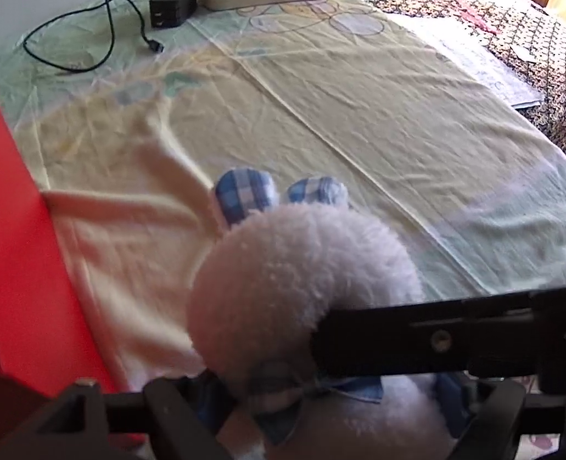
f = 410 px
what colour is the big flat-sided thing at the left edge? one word Red
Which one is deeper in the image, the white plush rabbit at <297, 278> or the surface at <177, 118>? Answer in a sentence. The surface at <177, 118> sits farther back.
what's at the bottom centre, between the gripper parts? A fluffy stuffed animal
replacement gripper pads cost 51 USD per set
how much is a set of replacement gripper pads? A set of replacement gripper pads costs 51 USD.
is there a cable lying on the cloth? Yes, a black one
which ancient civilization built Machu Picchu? The Inca
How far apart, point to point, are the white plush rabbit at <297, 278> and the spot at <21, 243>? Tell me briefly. About 13.7 cm apart.
